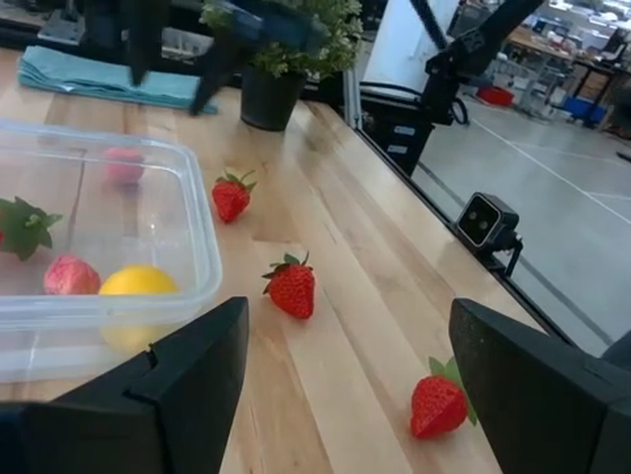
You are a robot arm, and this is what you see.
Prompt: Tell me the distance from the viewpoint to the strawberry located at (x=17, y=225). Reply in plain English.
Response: It's about 26.3 cm away.

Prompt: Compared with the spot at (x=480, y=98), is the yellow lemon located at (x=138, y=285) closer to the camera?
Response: Yes.

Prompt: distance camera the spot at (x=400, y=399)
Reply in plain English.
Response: Roughly 26.2 cm from the viewpoint.

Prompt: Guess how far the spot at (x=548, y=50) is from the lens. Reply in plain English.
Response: About 393.1 cm from the camera.

